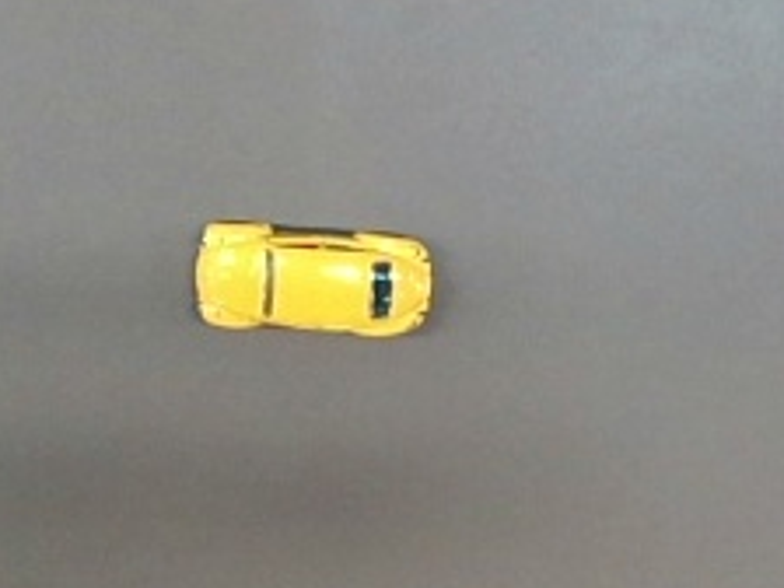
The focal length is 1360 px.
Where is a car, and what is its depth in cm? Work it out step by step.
Location: (313, 281)
Edge pixels: (193, 273), (431, 287)
Size in pixels = √((431 - 193)² + (287 - 273)²) = 238 px
Actual size ≈ 10.4 cm
Distance = focal length · actual size / size in pixels = 1360 · 10.4 / 238 = 59.4 cm
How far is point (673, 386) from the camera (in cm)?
63.0
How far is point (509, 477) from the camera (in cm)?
63.8
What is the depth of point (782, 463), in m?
0.634
